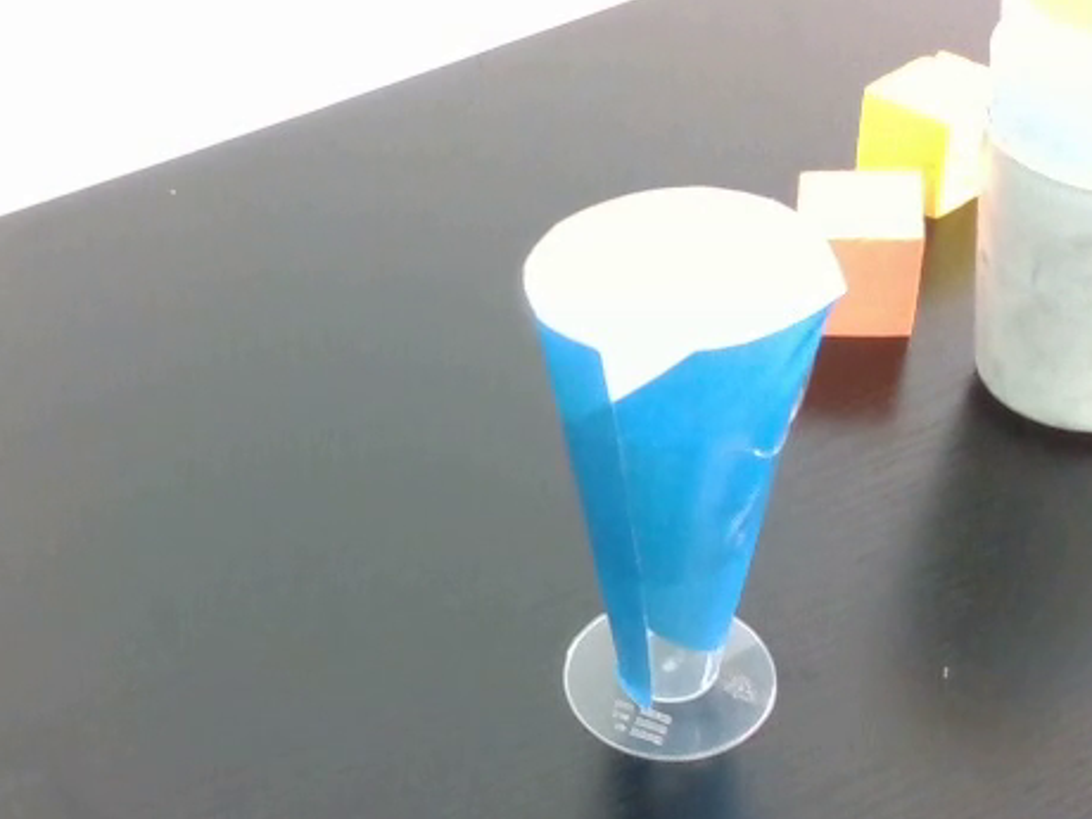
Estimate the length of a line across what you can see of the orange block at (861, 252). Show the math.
Real size ≈ 5.3 cm
Edge pixels: (861, 172), (861, 335)
Size in pixels = 335 - 172 = 163 px
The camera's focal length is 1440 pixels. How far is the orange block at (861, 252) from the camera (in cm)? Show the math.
Depth = focal length * real size / size in pixels = 1440 * 5.3 / 163 = 46.8 cm
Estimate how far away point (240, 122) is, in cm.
65.1
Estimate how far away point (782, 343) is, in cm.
27.1
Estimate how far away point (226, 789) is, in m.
0.379
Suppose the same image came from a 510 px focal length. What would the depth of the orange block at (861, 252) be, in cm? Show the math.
Depth = focal length * real size / size in pixels = 510 * 5.3 / 163 = 16.6 cm
